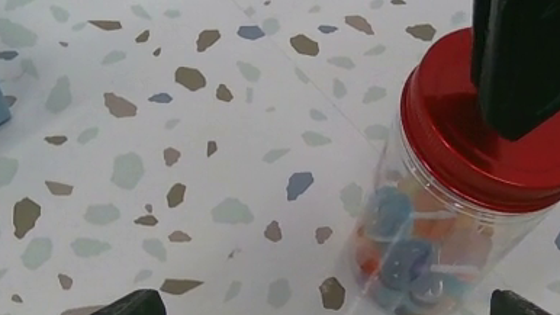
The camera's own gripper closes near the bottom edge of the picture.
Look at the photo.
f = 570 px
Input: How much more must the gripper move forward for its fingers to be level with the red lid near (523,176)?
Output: 3.4 cm
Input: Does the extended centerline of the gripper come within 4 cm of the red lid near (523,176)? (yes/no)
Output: No
